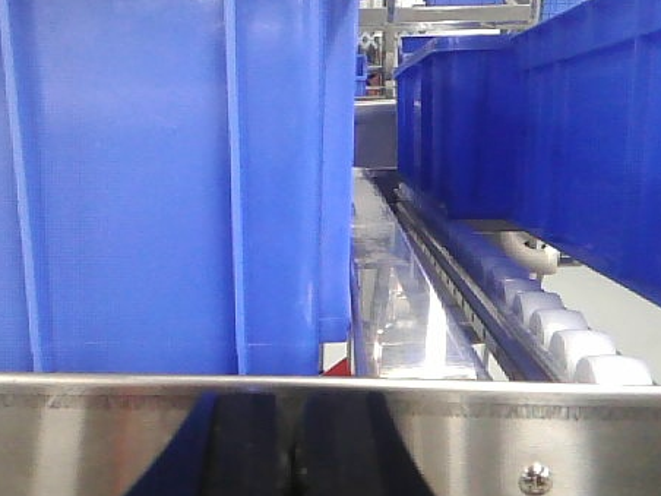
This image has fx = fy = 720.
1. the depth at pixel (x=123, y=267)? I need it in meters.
0.239 m
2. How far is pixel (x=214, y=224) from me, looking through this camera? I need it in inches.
9.4 in
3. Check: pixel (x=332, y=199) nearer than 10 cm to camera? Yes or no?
no
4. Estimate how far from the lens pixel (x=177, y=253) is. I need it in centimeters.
24.1 cm
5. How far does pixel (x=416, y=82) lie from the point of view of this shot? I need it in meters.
0.816 m
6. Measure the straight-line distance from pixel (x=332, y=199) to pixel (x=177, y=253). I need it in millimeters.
56 mm
